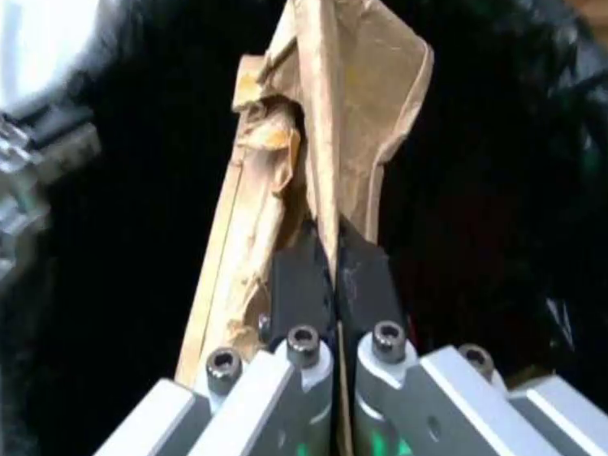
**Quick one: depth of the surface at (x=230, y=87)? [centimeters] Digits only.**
20.4

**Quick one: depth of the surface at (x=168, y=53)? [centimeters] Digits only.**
18.6

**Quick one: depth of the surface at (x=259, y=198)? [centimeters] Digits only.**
15.1

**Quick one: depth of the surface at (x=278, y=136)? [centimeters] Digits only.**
15.2

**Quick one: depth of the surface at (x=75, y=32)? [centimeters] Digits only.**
34.6

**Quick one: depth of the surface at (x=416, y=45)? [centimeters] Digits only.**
15.1

